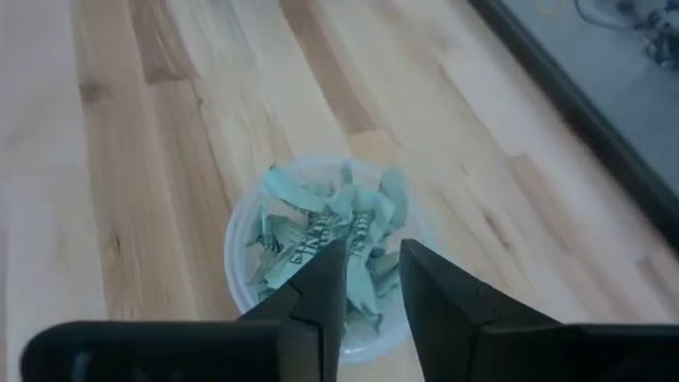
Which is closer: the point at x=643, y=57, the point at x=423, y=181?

The point at x=423, y=181.

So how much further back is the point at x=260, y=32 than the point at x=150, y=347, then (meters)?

Around 0.277 m.

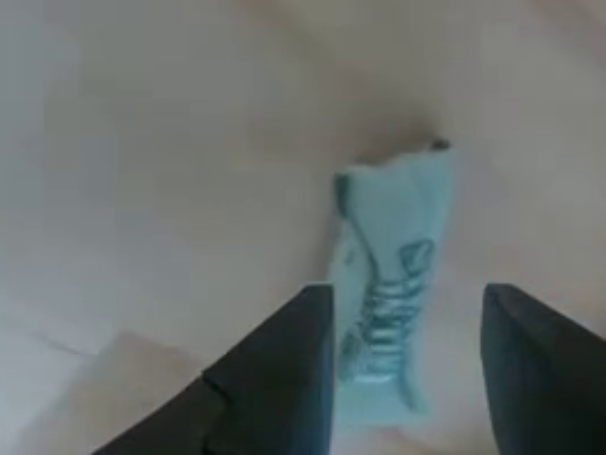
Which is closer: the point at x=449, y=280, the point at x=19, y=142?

The point at x=19, y=142.

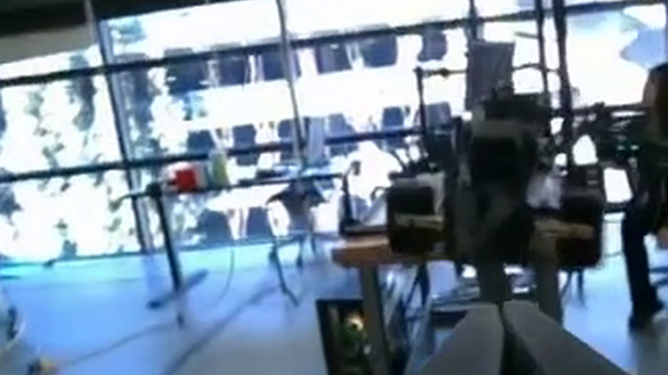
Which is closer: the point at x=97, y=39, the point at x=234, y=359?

The point at x=234, y=359.

